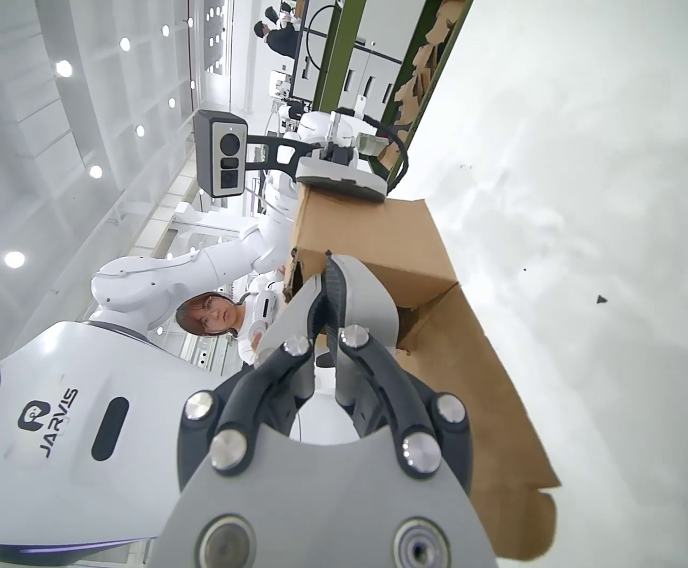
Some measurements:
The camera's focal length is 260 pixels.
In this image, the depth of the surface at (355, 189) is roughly 0.15m.
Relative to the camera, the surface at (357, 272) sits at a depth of 0.10m.
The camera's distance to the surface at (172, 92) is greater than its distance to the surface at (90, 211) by 1.16m.
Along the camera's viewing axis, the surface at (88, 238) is 3.81m out.
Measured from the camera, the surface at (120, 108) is 3.91m away.
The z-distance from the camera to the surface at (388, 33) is 1.18m.
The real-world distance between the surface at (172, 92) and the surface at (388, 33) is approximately 5.86m.
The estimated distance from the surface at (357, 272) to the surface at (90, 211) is 5.49m.
